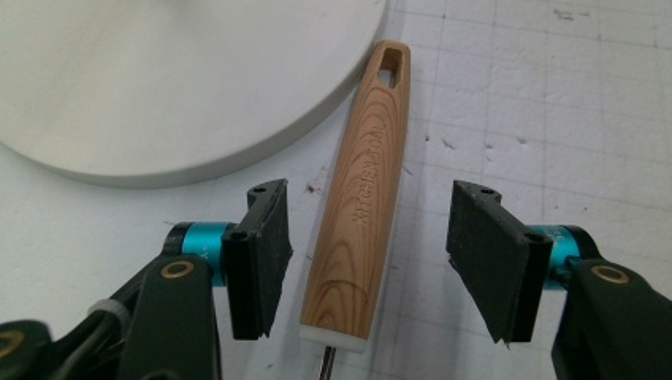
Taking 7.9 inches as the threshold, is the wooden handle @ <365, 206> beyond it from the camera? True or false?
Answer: false
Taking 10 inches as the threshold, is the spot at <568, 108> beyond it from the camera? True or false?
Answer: false
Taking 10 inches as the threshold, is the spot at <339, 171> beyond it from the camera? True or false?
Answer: false
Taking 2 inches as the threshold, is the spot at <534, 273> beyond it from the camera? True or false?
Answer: true
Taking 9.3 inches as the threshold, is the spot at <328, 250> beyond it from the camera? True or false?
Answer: false
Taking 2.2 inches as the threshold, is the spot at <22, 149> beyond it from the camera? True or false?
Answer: true
